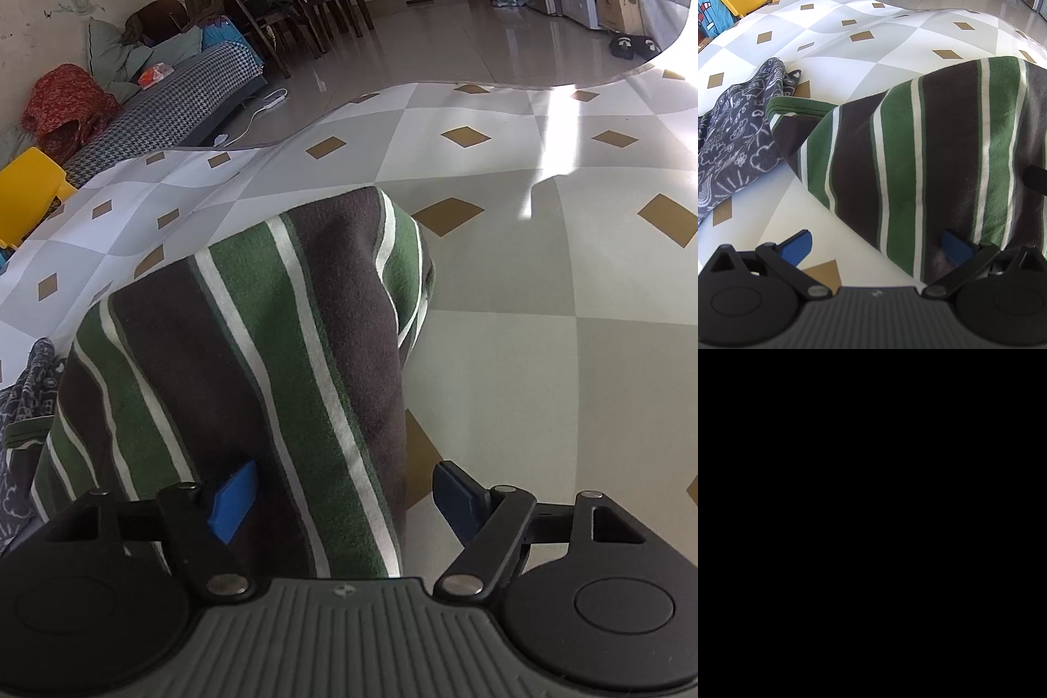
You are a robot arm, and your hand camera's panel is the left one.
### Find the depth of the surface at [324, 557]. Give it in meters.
0.133 meters

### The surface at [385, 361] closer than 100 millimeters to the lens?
Nope

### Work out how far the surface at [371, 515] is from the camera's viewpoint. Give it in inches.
5.1 inches

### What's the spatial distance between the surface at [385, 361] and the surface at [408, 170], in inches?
11.8 inches

